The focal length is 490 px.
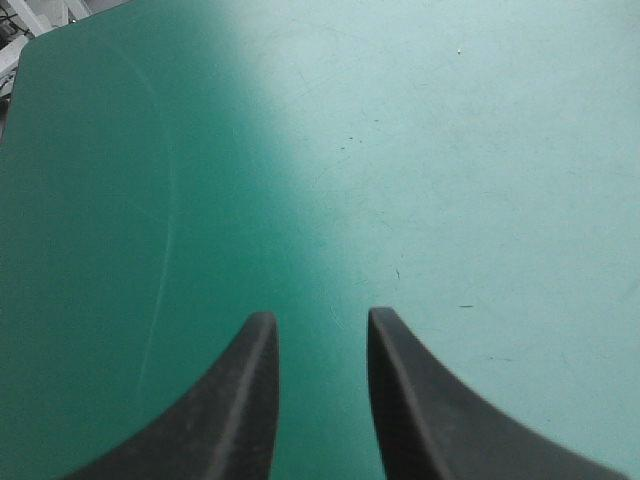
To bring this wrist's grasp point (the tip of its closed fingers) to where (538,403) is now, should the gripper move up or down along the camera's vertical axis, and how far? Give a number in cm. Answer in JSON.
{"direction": "down", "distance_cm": 7.2}

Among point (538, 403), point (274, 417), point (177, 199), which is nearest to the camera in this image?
point (274, 417)

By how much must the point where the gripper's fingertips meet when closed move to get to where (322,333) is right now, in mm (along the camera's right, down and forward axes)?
(3, 46, 203)

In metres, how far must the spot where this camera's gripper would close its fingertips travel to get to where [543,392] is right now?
0.21

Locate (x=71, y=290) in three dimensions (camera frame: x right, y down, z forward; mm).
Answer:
(-189, 58, 386)

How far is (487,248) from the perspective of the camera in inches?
13.20

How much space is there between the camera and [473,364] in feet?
0.96

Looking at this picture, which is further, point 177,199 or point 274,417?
point 177,199

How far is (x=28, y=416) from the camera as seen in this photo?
1.087 ft

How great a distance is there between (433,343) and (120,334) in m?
0.22

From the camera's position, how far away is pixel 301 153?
0.42 metres

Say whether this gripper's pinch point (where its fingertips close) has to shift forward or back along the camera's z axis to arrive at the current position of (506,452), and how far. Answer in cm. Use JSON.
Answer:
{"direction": "back", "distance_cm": 5.8}

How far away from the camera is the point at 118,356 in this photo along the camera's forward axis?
13.56 inches

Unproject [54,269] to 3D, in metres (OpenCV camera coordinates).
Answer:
(-0.211, 0.044, 0.402)

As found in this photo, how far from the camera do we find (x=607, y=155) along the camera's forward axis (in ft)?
1.18

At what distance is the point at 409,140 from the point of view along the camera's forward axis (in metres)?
0.41

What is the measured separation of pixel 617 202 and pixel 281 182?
0.24 meters

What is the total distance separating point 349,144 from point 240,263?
0.14 metres

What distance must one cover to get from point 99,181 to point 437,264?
0.31 meters

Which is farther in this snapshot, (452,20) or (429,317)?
(452,20)

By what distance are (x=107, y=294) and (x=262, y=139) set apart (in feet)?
0.59

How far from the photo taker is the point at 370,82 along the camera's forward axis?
460 mm

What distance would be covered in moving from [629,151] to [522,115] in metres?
0.08

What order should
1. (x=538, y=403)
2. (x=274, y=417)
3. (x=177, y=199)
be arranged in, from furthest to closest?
(x=177, y=199), (x=538, y=403), (x=274, y=417)

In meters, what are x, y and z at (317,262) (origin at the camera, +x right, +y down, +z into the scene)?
(0.001, 0.034, 0.356)

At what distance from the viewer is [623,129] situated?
370 mm
